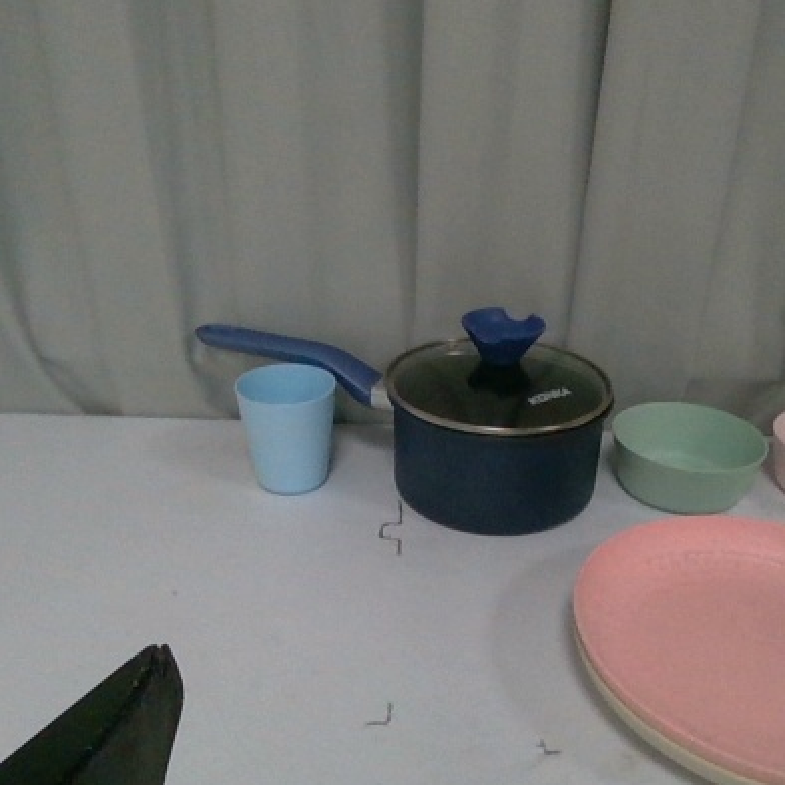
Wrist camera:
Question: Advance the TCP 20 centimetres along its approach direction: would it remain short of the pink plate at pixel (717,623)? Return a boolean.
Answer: True

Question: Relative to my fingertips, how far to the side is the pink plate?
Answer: 17.8 centimetres to the right

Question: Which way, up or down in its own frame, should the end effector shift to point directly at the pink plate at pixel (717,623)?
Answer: Down

